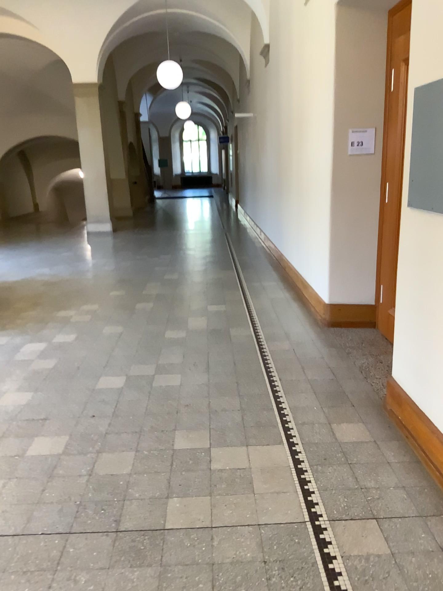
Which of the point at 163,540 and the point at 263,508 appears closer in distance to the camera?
the point at 163,540

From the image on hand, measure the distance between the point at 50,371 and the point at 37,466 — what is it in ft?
4.16

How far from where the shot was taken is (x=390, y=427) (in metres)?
2.84

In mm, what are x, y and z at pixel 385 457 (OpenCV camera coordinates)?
(854, 871, 2551)

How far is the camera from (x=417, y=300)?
2.58m

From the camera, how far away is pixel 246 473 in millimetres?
2467

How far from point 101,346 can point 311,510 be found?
2.55 metres

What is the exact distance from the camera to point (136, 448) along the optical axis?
107 inches

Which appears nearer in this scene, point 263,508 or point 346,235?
point 263,508

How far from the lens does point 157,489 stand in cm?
236

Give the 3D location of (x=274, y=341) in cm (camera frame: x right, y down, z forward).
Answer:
(46, 45, 420)

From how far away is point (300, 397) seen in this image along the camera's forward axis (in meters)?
3.23

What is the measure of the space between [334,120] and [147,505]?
3.33 m

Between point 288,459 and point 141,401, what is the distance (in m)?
1.12

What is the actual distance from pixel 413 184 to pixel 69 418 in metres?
2.41

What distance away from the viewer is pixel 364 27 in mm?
3988

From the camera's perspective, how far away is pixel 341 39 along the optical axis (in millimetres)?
4031

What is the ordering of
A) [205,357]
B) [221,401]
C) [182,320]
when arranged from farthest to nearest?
[182,320] > [205,357] > [221,401]

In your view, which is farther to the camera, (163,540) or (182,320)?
(182,320)

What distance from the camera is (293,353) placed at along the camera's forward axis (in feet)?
13.0

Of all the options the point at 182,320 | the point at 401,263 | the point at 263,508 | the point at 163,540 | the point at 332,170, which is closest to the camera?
the point at 163,540

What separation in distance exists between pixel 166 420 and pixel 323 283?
2.21 meters

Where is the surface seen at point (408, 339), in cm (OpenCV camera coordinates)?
(104, 28, 273)
